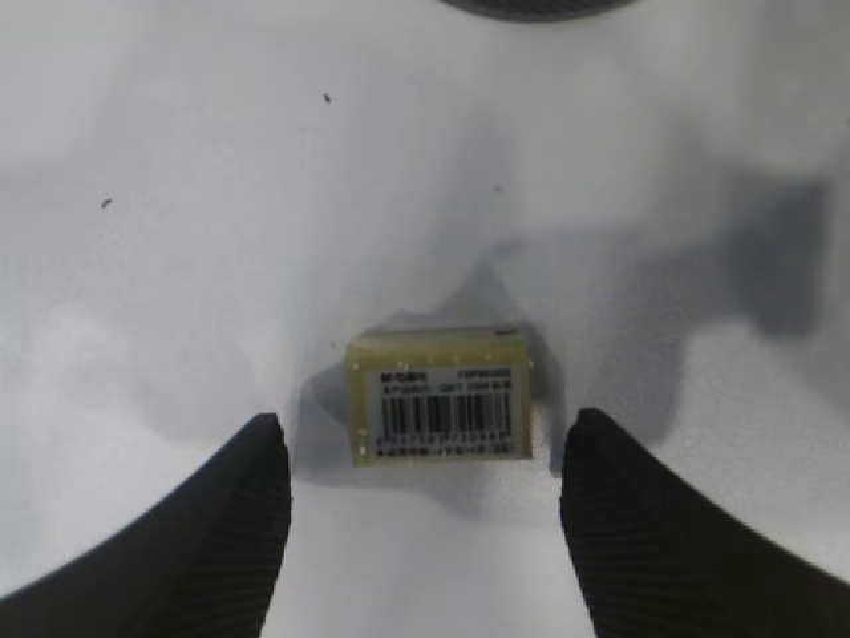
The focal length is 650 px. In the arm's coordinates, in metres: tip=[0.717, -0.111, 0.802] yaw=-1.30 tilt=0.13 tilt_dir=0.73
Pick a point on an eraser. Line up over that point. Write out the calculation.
Eraser: pixel (441, 406)
Where the gripper would land: (421, 430)
Offset right in the picture ≈ 0.004 m
Offset up in the picture ≈ 0.009 m
Picture right, in the arm's axes = (cos(yaw), sin(yaw)) = (cos(-1.30), sin(-1.30)) = (0.267, -0.964)
Picture up, in the arm's axes = (-sin(yaw), cos(yaw)) = (0.964, 0.267)
Move = offset right · picture right + offset up · picture up = 0.004 · (0.267, -0.964) + 0.009 · (0.964, 0.267) = (0.010, -0.001) m
Goal = tip + move = (0.717, -0.111) + (0.010, -0.001) = (0.727, -0.112) m
Length of the move = √(0.010² + (-0.001)²) = 0.010 m
Lined up to begin with (within 0.02 m)? 0.010 < 0.02, so yes
